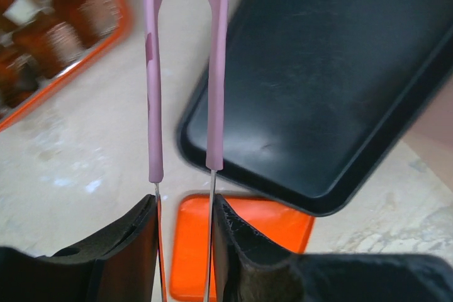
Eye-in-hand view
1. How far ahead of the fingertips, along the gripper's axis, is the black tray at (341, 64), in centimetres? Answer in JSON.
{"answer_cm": 18.9}
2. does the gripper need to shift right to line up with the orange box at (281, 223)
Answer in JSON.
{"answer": true}
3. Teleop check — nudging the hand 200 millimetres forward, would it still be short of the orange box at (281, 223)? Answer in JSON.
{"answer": false}
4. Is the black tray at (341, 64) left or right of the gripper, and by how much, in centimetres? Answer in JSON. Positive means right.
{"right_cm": 16.3}
